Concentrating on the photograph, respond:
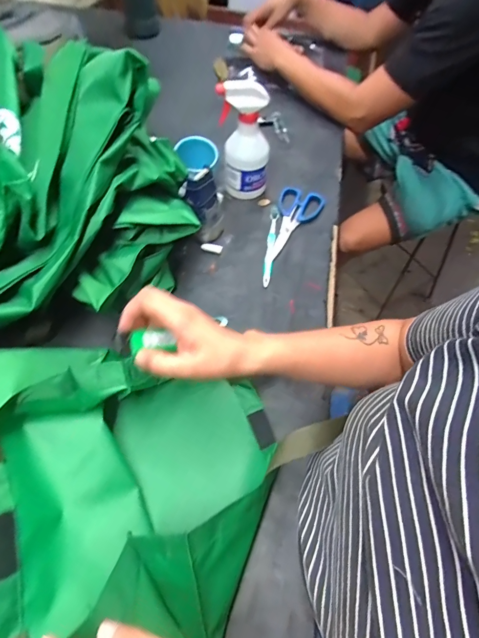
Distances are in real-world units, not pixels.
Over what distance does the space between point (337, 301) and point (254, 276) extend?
1.060 metres

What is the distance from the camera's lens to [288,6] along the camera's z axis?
87.3 cm

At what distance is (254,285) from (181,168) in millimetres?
208

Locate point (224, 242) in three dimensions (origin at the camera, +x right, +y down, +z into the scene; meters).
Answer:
(-0.026, -0.135, 0.600)

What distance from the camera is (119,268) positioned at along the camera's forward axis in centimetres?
43.6

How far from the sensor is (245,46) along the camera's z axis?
2.863 ft

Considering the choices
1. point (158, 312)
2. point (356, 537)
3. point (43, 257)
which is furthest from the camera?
point (43, 257)

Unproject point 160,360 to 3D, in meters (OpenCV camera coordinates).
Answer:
(-0.072, 0.038, 0.312)

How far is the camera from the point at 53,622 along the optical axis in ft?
0.956

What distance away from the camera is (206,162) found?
609 millimetres

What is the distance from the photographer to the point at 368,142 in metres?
1.068

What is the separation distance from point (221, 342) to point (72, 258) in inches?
8.25

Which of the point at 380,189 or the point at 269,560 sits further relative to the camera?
the point at 380,189

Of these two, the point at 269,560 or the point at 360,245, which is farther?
the point at 360,245

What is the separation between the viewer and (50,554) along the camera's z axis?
1.050 ft

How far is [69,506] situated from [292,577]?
9.66 inches

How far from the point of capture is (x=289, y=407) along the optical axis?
1.487 feet

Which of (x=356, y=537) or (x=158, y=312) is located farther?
(x=158, y=312)

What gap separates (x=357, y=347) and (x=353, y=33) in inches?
46.60

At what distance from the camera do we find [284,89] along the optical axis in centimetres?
85.7

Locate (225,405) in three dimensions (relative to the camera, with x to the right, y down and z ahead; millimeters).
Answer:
(-20, 122, 479)

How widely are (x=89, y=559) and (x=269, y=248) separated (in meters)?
0.478

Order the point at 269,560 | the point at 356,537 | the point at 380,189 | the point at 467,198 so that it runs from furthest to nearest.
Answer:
the point at 380,189
the point at 467,198
the point at 269,560
the point at 356,537
